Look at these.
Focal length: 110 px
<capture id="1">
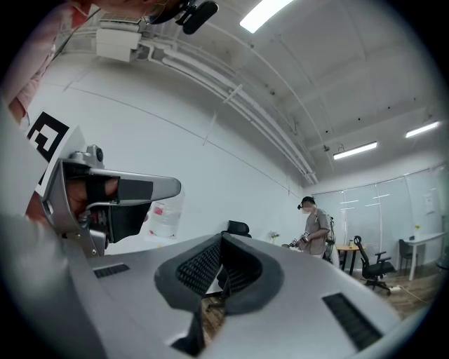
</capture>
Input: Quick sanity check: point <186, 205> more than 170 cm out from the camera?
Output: nope
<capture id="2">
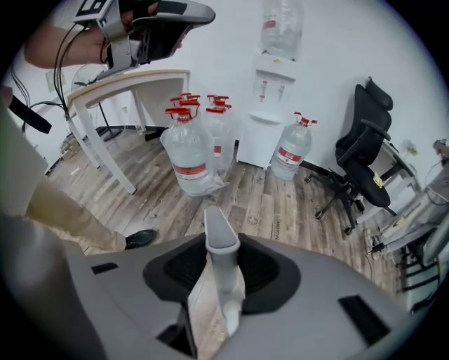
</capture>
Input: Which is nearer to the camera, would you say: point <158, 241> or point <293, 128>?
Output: point <158, 241>
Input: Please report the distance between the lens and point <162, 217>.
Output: 58 cm
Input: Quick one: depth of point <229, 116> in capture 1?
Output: 182 cm
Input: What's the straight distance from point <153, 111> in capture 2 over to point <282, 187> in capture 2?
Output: 174 cm
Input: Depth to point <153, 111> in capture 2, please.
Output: 108 cm
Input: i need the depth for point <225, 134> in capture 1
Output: 166 cm
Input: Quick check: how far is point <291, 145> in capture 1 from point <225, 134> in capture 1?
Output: 136 cm
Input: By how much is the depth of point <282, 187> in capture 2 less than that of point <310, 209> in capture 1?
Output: 57 cm
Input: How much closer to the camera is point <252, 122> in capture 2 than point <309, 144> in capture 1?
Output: 202 cm
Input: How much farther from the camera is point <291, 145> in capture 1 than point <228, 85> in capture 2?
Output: 116 cm
